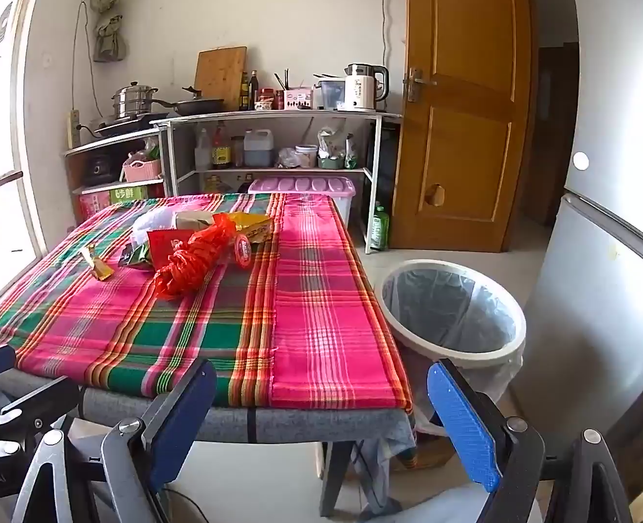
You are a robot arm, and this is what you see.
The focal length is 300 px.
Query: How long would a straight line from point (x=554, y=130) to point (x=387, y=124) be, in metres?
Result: 1.91 m
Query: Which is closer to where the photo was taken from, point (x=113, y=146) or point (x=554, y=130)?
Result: Point (x=113, y=146)
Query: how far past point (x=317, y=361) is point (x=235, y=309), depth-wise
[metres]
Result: 0.06 m
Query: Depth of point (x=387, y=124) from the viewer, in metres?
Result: 1.57 m
